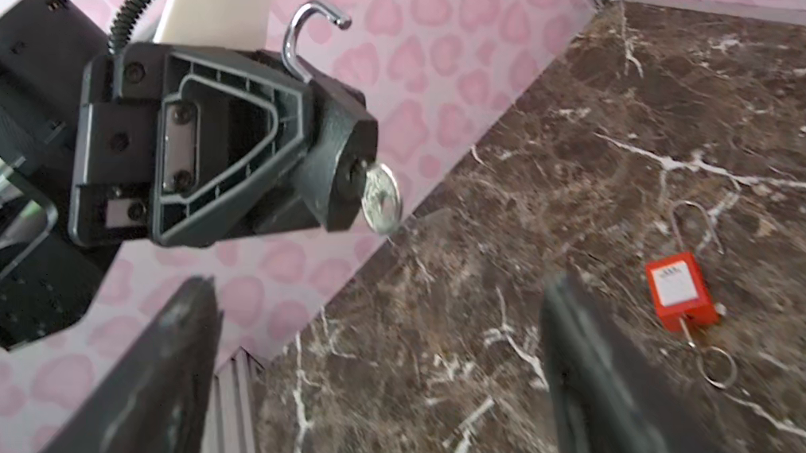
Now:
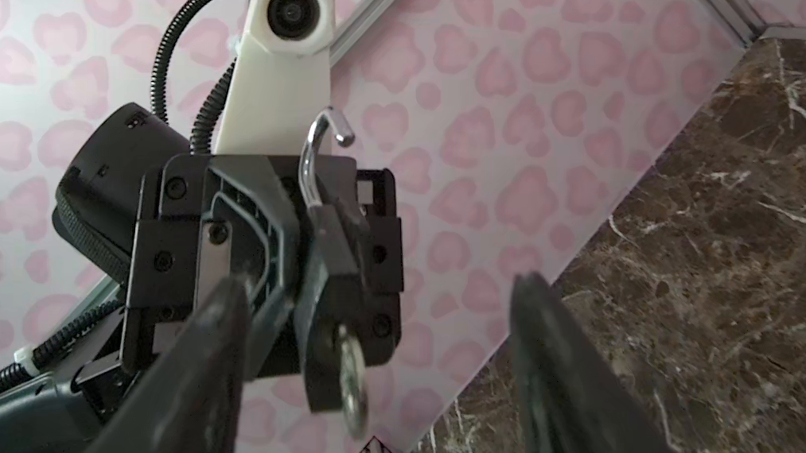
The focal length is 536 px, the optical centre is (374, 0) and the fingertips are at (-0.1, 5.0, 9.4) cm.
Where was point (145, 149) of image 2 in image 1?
[64, 37]
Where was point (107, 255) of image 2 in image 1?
[17, 139]
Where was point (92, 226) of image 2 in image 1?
[3, 106]
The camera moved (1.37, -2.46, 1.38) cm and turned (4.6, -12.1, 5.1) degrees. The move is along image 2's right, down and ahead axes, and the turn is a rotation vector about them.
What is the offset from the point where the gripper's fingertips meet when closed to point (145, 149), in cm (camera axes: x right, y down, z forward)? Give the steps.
Match in image 1: (64, 37)
Lens distortion: small, but non-square pixels can throw off triangulation
Depth ≈ 26.8 cm
Right of the camera ≈ -11.5 cm
Down from the camera ≈ 7.0 cm
From the fingertips = (right, down, depth) - fingertips = (-11.5, 7.0, 26.8) - (-0.1, 5.0, 9.4) = (-11.4, 2.0, 17.4) cm
Between the fingers? no
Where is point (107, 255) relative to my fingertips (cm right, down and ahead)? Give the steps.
Match in image 1: (17, 139)
Lens distortion: small, but non-square pixels can throw off triangulation
Depth ≈ 26.8 cm
Right of the camera ≈ -13.4 cm
Down from the camera ≈ 12.0 cm
From the fingertips = (right, down, depth) - fingertips = (-13.4, 12.0, 26.8) - (-0.1, 5.0, 9.4) = (-13.3, 7.0, 17.4) cm
Between the fingers? no
